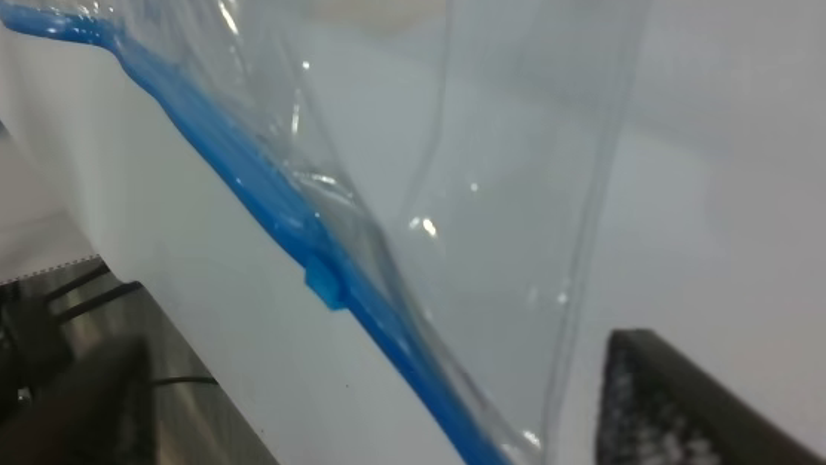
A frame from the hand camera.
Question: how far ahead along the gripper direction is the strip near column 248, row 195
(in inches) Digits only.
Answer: 8.4

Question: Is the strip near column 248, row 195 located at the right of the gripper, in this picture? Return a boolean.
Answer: false

